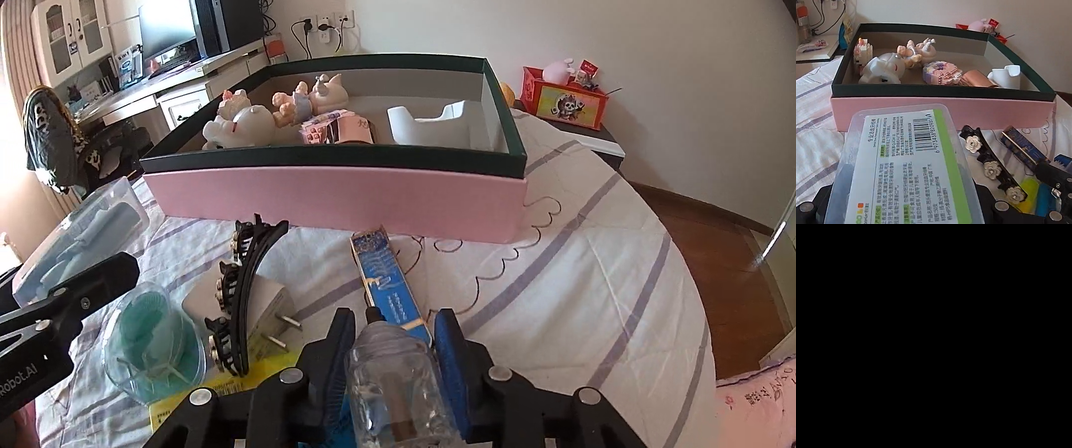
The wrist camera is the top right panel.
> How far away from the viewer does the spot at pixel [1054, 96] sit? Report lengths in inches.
Approximately 9.2 inches.
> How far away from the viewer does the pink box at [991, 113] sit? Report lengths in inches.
Approximately 8.8 inches.
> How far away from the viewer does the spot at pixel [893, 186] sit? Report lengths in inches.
Approximately 2.9 inches.
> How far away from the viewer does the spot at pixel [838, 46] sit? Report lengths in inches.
Approximately 42.2 inches.
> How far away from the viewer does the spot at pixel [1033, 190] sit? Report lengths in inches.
Approximately 6.5 inches.
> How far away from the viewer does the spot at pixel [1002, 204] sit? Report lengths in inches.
Approximately 3.1 inches.
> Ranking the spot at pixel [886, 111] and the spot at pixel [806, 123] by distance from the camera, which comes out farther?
the spot at pixel [806, 123]
